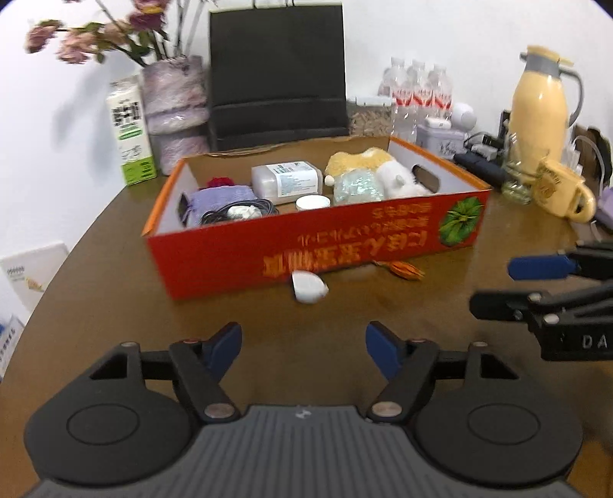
What's the camera's distance to the spot at 483,154? A rough figure will do. about 58 centimeters
The spot at 452,55 and the spot at 429,378: which of them is farther from the lens? the spot at 452,55
Can you tell how far the spot at 173,357 is from the camera? A rough figure will do. about 8 centimeters
Distance between the spot at 429,378 and the spot at 173,357 please
A rough figure will do. about 8 centimeters
How far is the spot at 351,46 from where the picture was taken? A rough figure will do. about 52 centimeters
Quick one: depth of the spot at 444,433? A rough figure will do. about 5 centimeters
